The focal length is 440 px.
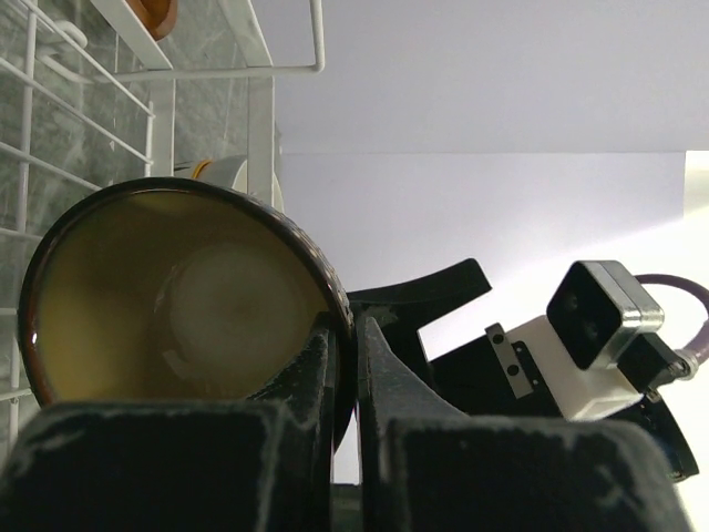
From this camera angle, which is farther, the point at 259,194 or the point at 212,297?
the point at 259,194

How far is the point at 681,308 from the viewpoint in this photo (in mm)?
924

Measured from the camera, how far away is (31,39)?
0.508ft

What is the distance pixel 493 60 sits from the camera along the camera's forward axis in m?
0.609

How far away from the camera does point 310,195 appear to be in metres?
0.938

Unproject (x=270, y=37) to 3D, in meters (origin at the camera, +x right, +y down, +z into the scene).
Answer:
(-0.110, -0.309, 0.574)

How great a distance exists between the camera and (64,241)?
0.482 ft

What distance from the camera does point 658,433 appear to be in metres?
0.229

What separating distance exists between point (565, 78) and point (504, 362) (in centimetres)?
59.2

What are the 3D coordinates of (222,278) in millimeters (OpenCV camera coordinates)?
(-52, 4, 173)

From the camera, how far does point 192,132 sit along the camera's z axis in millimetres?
414

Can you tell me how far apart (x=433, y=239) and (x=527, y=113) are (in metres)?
0.301

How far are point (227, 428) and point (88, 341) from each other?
0.155 meters

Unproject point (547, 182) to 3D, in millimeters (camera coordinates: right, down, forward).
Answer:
(420, -187, 931)

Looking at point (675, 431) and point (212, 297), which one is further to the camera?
point (675, 431)

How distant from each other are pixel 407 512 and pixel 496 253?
0.939m

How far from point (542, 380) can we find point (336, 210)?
75.3 centimetres

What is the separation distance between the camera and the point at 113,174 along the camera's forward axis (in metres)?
0.277

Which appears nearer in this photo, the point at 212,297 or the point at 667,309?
the point at 212,297

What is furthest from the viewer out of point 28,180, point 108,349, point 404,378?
point 28,180

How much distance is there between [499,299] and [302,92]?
564 millimetres

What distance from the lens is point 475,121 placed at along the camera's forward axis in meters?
0.796

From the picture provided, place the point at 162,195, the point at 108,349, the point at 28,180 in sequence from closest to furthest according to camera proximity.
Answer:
the point at 162,195 < the point at 108,349 < the point at 28,180
